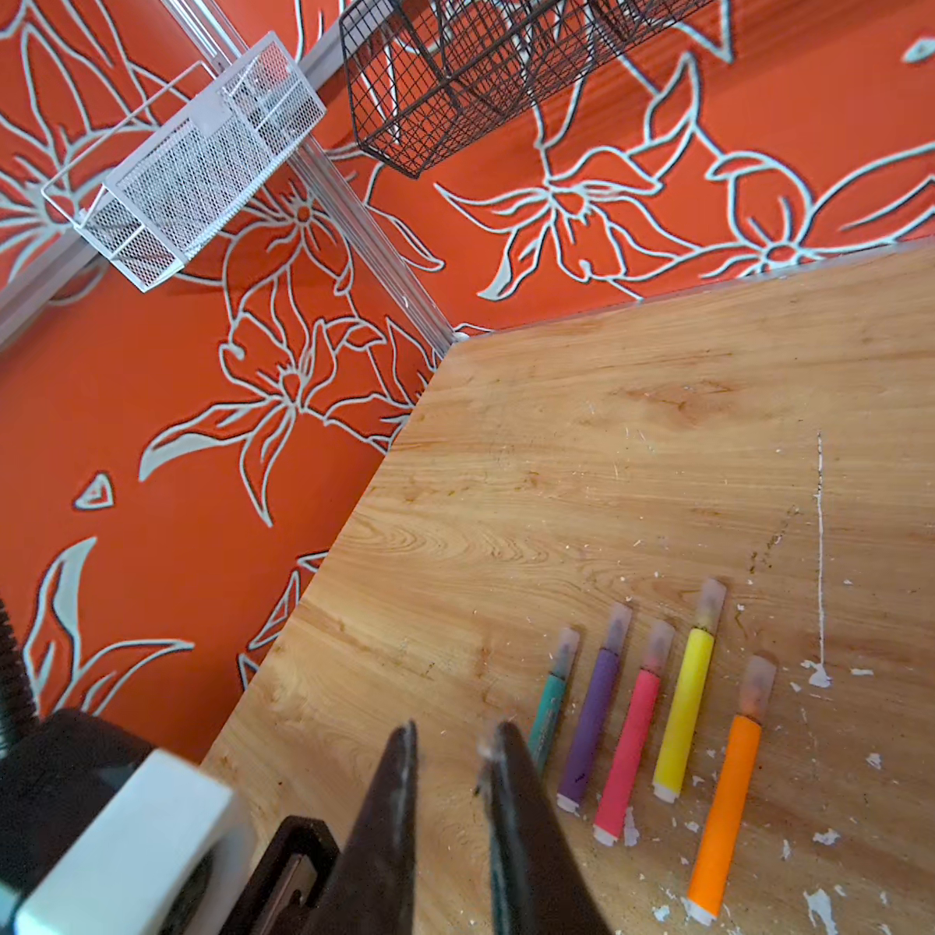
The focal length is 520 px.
How far do I need to slide sideways to line up with the yellow pen located at column 714, row 592? Right: 18.2cm
How far do I need to slide sideways to line up with the purple pen located at column 609, row 660? Right: 11.4cm
How far do I need to slide sideways to line up with the green pen located at column 547, row 715? Right: 7.0cm
How far do I need to slide sideways to line up with the pink pen located at column 646, row 689? Right: 13.0cm
Give me the range from the camera to the yellow pen located at column 714, row 592. About 36.1cm
